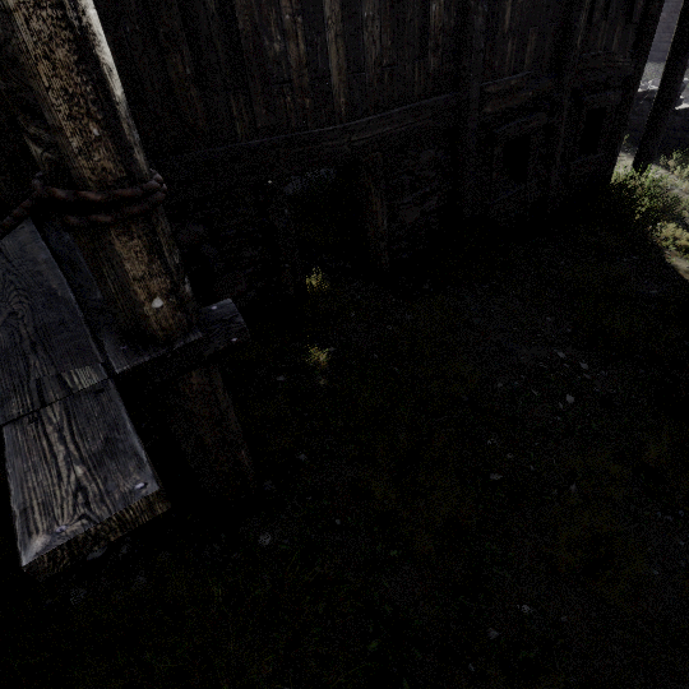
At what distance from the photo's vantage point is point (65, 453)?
1.83 meters

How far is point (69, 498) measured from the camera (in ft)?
5.53

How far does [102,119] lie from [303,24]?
330 centimetres

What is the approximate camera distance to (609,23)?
262 inches

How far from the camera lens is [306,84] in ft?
14.2

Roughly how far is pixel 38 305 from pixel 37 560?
1.60 m

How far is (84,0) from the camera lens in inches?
62.3

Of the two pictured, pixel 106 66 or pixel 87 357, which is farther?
pixel 87 357

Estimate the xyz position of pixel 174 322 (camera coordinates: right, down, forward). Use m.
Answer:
(-0.93, -0.12, 2.28)

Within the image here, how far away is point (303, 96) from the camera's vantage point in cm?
435

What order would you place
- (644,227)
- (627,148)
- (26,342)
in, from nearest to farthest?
(26,342)
(644,227)
(627,148)

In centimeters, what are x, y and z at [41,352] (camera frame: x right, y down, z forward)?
(-164, 5, 228)

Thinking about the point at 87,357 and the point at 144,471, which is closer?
the point at 144,471

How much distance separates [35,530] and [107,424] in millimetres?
492

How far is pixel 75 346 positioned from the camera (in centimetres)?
230

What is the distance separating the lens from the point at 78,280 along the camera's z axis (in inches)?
111

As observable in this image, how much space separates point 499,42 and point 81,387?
6477 mm

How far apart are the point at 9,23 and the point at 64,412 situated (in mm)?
1528

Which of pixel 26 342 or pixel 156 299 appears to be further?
pixel 26 342

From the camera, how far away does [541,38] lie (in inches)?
235

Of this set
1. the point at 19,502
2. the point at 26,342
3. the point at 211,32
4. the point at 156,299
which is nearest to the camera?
the point at 19,502

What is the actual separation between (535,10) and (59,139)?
22.0 ft

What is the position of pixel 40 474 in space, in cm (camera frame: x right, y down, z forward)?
(-128, 55, 176)
